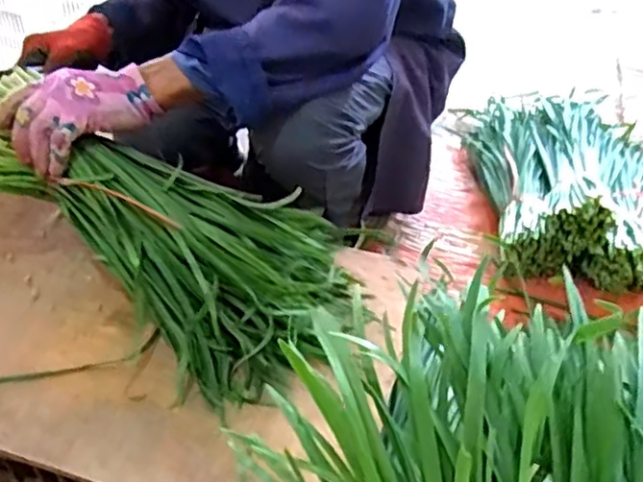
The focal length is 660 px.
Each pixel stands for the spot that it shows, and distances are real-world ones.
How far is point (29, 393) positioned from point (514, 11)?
1.766 metres

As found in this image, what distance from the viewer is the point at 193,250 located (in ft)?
2.030

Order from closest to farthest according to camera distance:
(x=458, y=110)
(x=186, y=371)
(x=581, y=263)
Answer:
(x=186, y=371) → (x=581, y=263) → (x=458, y=110)

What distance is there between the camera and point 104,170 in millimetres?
656

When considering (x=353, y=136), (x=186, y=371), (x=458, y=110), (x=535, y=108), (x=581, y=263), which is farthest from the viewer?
(x=458, y=110)

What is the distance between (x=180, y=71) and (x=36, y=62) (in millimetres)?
222

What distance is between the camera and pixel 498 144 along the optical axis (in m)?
1.326

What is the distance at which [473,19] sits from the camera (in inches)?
75.13

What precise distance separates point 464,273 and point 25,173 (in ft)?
2.508

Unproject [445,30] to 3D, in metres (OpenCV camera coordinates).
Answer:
(0.178, -0.303, 0.964)

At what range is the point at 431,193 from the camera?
1.320 meters

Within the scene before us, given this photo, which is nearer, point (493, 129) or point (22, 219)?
point (22, 219)

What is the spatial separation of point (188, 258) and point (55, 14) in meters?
0.910

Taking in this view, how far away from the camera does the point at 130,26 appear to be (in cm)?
99.3

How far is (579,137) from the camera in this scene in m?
1.197

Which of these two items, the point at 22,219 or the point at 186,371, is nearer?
the point at 186,371

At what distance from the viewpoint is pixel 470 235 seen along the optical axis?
1220 mm

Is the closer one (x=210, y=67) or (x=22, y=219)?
(x=210, y=67)

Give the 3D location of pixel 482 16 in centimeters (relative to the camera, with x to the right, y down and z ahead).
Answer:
(45.5, -63.9, 191.4)

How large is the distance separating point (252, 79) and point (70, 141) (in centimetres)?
19.3

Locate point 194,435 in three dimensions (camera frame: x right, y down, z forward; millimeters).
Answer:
(-113, 174, 585)

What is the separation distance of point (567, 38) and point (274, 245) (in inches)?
57.54

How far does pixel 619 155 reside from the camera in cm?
133.5
